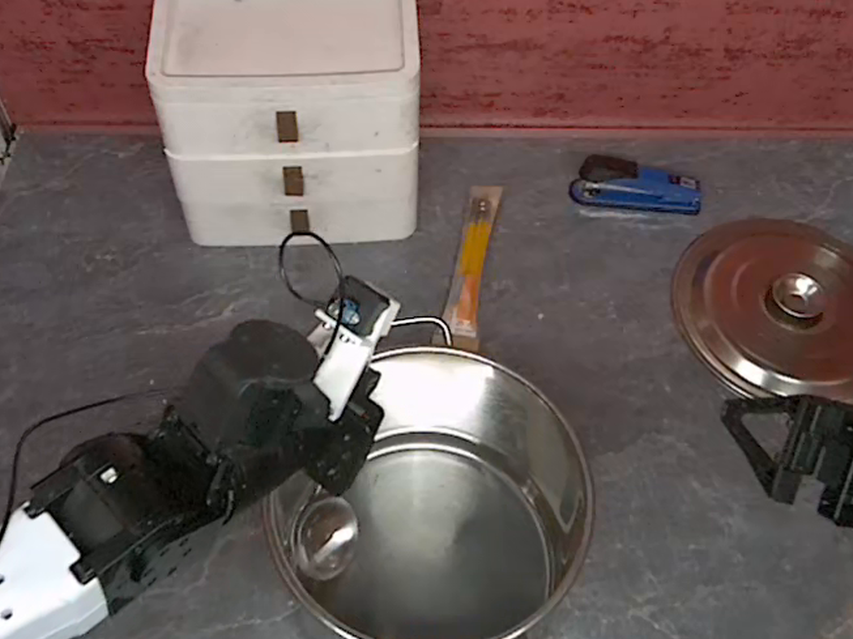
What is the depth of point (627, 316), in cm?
106.1
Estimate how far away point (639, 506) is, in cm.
92.0
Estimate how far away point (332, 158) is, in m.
1.00
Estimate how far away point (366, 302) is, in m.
0.62
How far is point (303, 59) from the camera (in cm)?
96.3
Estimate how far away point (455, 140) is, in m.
1.23
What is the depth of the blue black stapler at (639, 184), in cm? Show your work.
Opposite edges: (576, 179), (702, 190)
Actual span: about 15.1 cm
Span in the image = sqrt((702 - 576)^2 + (190 - 179)^2) = 126 px
Focal length: about 950 px
Distance = focal length * actual span / span in the image = 950 * 15.1 / 126 = 113.8 cm
